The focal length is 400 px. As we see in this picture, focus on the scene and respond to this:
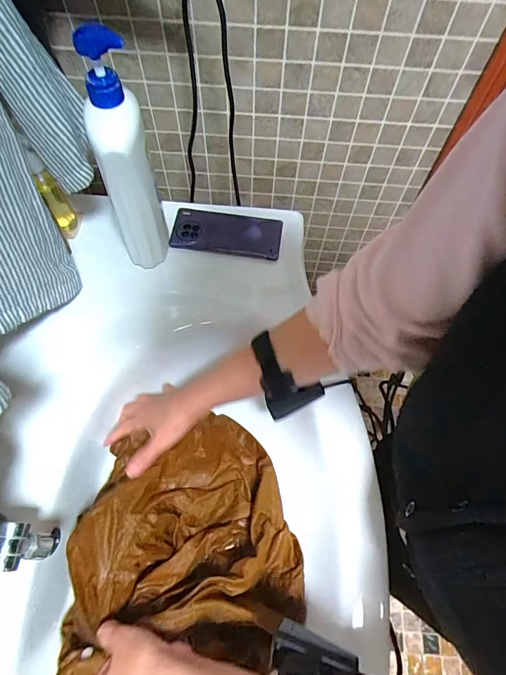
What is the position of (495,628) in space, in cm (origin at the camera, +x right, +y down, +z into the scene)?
(13.8, 16.7, 22.8)

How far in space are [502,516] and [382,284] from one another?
16.6 cm

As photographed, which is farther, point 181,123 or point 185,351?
point 181,123

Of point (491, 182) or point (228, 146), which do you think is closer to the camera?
point (491, 182)

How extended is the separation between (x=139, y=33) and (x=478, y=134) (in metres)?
0.523

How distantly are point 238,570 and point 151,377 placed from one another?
0.281 metres

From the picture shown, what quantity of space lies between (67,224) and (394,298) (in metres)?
0.538

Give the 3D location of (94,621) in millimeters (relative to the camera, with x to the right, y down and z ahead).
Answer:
(-165, 295, 414)

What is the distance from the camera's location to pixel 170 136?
0.686 meters

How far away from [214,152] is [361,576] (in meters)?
0.674

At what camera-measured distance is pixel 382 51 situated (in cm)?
53.8

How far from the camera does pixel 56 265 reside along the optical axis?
0.512 meters

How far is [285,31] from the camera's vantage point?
529 millimetres

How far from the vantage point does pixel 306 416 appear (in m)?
0.538

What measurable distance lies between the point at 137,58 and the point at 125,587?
68.7 cm

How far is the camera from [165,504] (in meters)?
0.484

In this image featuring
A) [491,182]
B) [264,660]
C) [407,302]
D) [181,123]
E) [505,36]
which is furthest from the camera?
[181,123]

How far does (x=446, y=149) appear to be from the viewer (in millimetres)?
663

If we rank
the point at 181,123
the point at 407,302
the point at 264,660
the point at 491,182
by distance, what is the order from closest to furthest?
the point at 491,182, the point at 407,302, the point at 264,660, the point at 181,123

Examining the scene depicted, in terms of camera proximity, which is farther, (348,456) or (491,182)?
(348,456)

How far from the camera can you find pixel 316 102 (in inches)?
23.98

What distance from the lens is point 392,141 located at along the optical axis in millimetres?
663

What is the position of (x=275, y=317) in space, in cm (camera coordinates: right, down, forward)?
(3.4, -3.0, 58.9)
